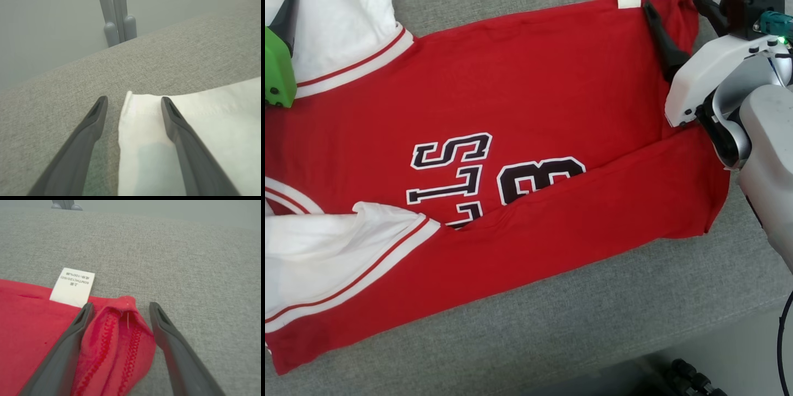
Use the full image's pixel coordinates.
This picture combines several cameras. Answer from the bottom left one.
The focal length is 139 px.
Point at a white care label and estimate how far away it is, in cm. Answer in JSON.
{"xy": [73, 287], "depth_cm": 10.8}
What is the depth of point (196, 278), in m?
0.131
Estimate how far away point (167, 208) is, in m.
0.440
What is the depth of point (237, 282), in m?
0.131
